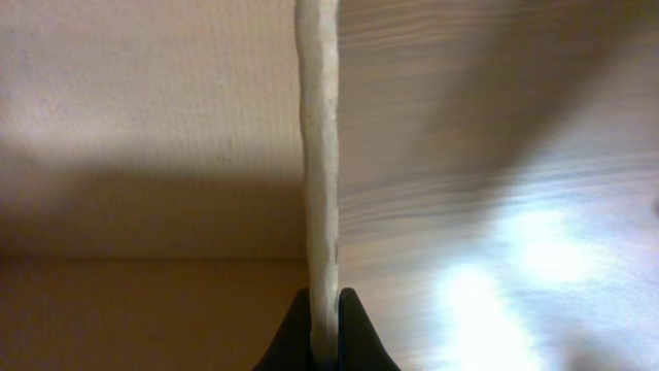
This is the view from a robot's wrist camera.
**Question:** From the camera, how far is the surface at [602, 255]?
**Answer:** Looks like 14.3 in.

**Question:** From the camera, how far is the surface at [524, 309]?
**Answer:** Looks like 14.6 in.

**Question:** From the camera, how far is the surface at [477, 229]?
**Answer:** Looks like 13.3 in.

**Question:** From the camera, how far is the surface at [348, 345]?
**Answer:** Looks like 2.5 in.

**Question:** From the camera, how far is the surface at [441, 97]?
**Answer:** Looks like 11.9 in.

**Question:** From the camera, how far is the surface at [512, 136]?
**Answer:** Looks like 12.5 in.

